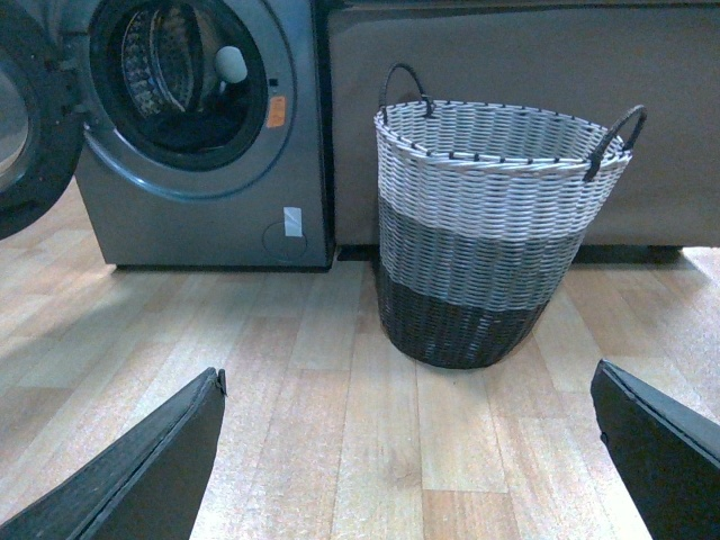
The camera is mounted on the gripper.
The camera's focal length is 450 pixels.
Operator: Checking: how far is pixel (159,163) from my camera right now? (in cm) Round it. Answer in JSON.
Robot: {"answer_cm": 103}
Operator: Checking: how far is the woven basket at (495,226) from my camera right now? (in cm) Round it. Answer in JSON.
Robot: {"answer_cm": 69}
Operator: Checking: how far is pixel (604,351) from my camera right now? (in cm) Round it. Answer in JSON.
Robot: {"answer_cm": 91}
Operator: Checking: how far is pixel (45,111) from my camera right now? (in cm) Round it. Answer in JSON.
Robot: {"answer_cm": 85}
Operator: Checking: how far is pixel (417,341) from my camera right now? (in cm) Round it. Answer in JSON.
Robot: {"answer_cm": 87}
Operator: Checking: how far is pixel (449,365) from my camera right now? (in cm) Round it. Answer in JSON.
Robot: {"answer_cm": 87}
